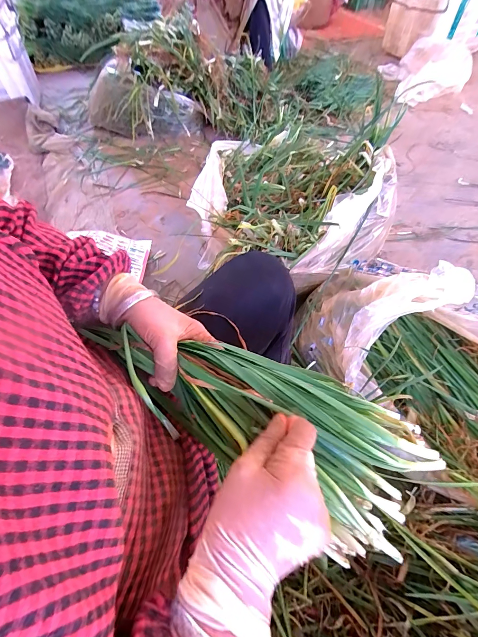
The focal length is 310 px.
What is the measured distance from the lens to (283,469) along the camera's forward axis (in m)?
0.221

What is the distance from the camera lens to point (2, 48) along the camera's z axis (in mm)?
1621

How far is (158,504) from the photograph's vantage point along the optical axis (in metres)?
0.274

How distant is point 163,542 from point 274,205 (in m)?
0.784

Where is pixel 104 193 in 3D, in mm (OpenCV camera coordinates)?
(-608, -567, 1404)

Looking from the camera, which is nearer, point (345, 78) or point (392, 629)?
point (392, 629)

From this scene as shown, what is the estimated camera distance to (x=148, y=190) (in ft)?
4.584

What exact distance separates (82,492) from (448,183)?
65.01 inches

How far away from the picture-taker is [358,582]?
1.816 ft

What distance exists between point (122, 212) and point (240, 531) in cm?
135.1

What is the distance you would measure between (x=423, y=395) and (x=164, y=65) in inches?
66.21

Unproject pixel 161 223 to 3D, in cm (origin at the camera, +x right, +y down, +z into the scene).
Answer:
(-31.8, -38.9, 126.1)

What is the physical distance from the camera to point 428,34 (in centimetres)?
193.6

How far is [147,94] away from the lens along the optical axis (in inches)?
56.22

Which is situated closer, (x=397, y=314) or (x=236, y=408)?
(x=236, y=408)

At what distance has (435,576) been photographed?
1.698 ft

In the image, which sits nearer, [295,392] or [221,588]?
[221,588]

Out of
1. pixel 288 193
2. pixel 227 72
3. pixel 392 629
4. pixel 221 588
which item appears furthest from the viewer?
pixel 227 72

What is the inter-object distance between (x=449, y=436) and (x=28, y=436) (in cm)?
72.9

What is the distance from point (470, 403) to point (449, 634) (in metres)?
0.396

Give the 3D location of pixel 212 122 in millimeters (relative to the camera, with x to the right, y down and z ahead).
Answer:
(-136, -997, 1571)

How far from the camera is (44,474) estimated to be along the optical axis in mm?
167

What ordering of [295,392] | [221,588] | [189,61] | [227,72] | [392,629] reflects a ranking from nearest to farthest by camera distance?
[221,588]
[295,392]
[392,629]
[189,61]
[227,72]
